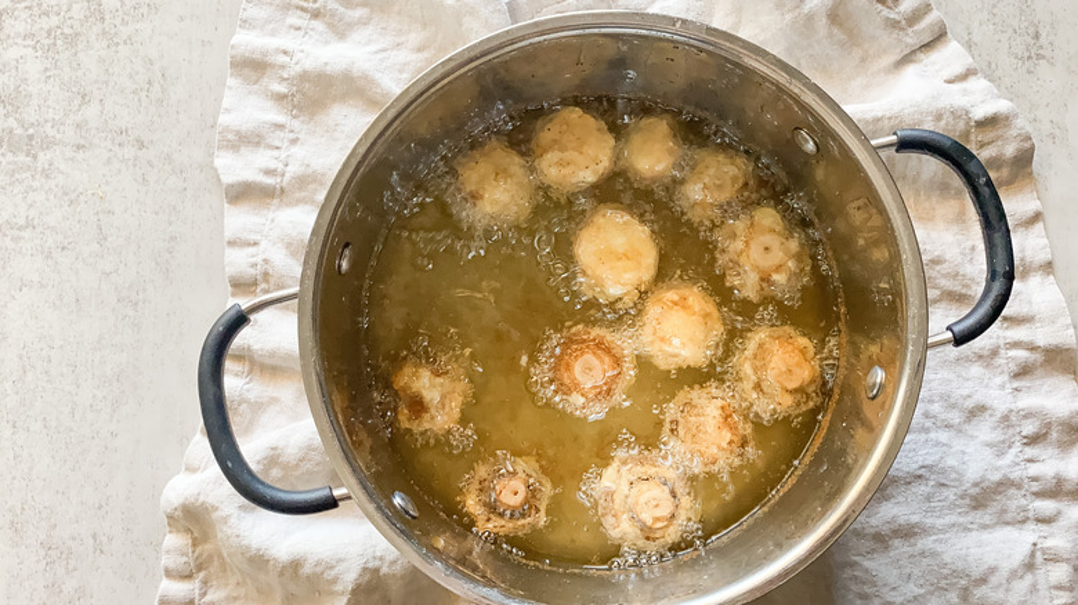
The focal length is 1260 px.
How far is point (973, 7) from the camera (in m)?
0.644
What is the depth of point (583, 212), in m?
0.605
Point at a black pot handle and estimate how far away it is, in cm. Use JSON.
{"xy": [224, 424], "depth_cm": 52.5}
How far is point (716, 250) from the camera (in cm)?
60.0
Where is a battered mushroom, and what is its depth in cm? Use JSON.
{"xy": [644, 503], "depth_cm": 57.2}
